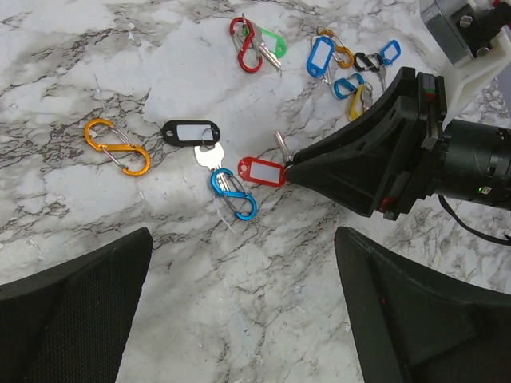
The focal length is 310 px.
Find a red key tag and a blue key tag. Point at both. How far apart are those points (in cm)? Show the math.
Red key tag: at (256, 171), depth: about 28.2 cm
Blue key tag: at (318, 61), depth: about 33.2 cm
Difference across the image: about 13.7 cm
Depth difference = 33.2 - 28.2 = 5.0 cm
Distance = sqrt(difference across the image^2 + depth difference^2) = sqrt(13.7^2 + 5.0^2) = 14.6 cm
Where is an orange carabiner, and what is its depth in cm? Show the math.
Location: (126, 147)
Edge pixels: (88, 122), (146, 171)
Size in pixels = sqrt((146 - 88)^2 + (171 - 122)^2) = 76 px
Actual size: about 5.1 cm
Depth = focal length * actual size / size in pixels = 310 * 5.1 / 76 = 20.8 cm
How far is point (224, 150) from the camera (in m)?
0.272
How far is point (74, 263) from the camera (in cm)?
9.6
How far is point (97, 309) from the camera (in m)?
0.097
